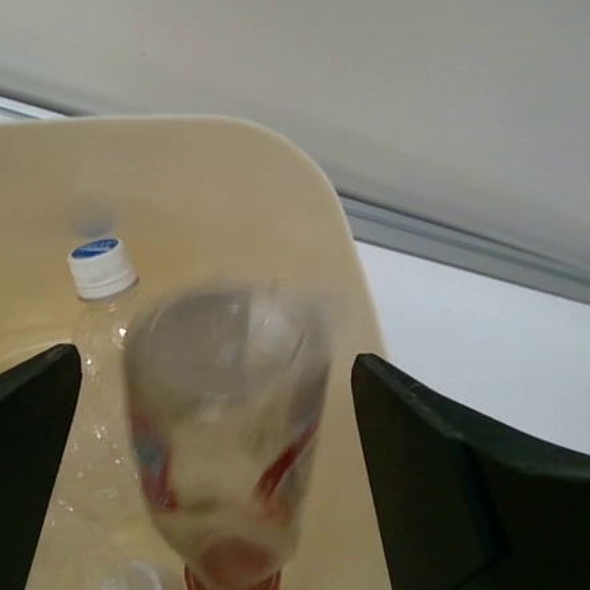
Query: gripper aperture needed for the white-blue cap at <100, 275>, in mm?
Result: I'd say 29 millimetres.
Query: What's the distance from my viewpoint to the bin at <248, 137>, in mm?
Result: About 208 millimetres from the camera.
